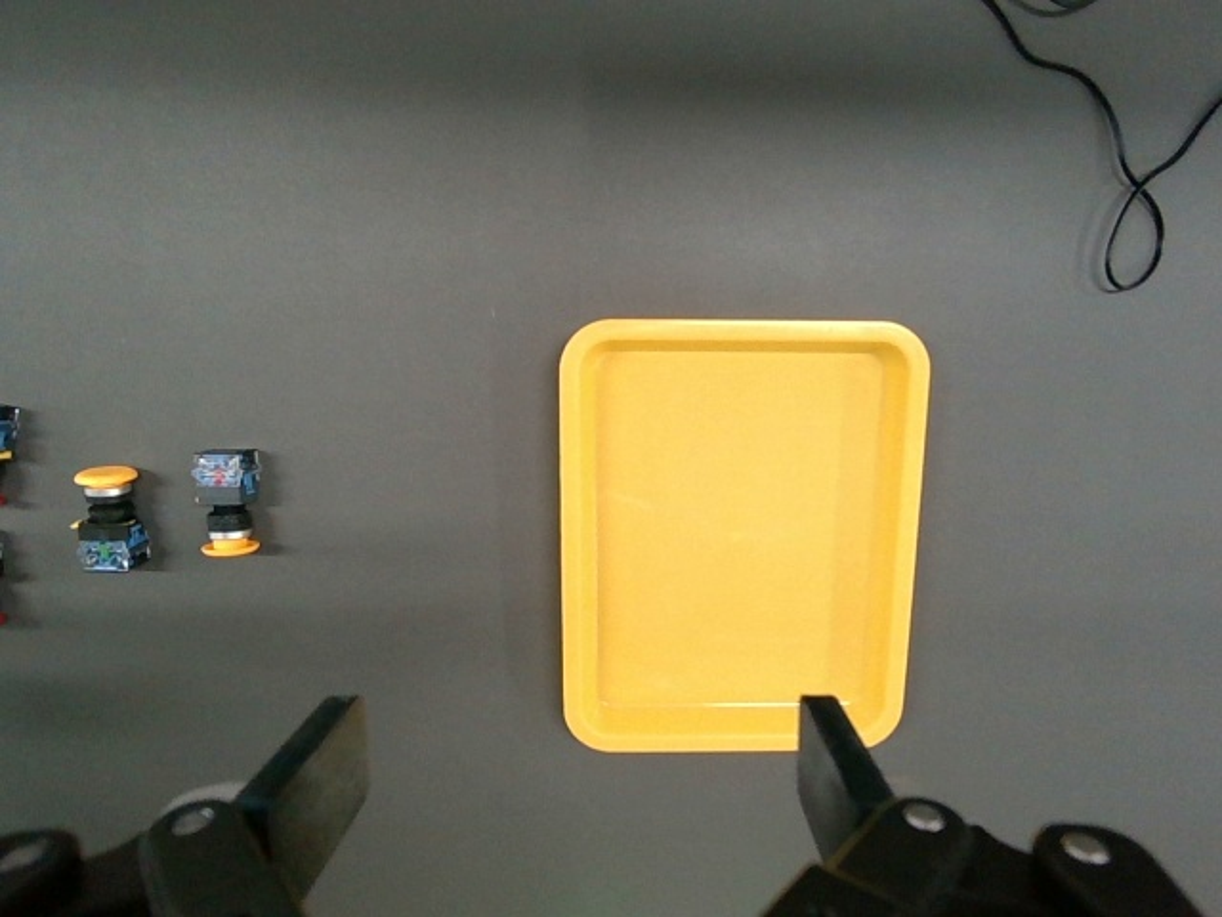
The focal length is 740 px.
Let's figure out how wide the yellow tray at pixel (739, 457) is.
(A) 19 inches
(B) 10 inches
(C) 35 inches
B

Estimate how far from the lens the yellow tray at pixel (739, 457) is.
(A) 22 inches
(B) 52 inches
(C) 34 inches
A

